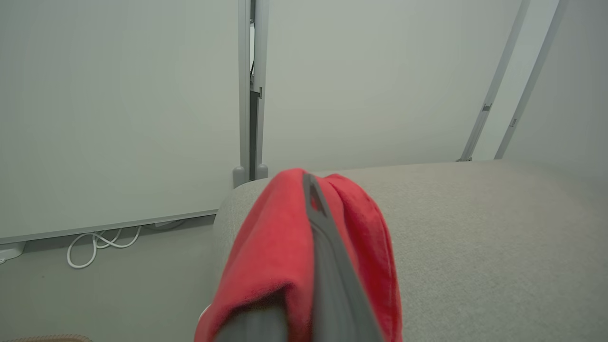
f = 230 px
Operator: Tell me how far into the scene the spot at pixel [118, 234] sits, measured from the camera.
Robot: That's 76.2 cm.
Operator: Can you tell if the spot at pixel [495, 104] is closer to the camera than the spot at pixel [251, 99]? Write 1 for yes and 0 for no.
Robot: 0
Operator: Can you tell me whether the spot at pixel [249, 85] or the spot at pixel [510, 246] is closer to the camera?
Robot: It's the spot at pixel [510, 246].
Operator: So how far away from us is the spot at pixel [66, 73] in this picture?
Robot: The spot at pixel [66, 73] sits about 51.5 cm away.
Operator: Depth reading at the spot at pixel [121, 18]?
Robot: It's about 51.1 cm away.
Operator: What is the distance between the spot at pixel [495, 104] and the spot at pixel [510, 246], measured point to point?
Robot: Somewhere around 104.8 cm.
